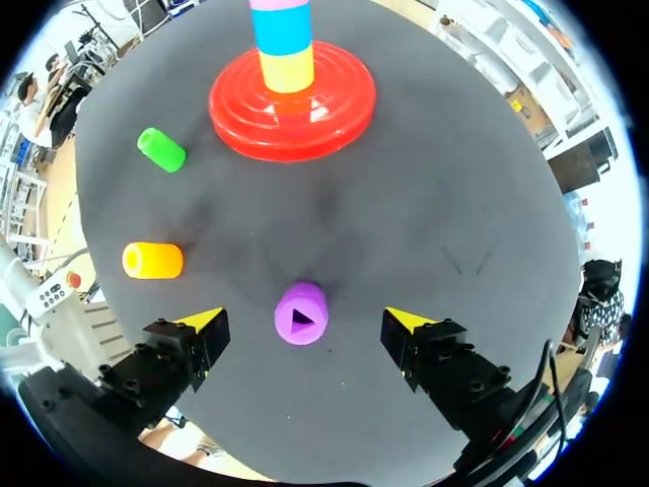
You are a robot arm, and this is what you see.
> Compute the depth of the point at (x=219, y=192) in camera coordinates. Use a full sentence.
The point at (x=219, y=192) has a depth from the camera of 178 mm.
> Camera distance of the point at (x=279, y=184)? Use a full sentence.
The distance between the camera and the point at (x=279, y=184) comes out to 177 mm.
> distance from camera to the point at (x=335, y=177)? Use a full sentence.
The image puts the point at (x=335, y=177) at a depth of 177 mm.
